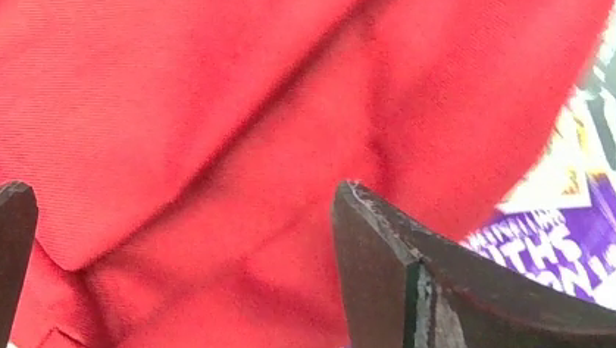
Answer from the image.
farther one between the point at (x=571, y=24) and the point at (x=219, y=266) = the point at (x=219, y=266)
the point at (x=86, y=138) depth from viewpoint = 8.7 inches
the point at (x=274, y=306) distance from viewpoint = 8.2 inches
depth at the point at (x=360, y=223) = 4.9 inches
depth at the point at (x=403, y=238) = 4.2 inches
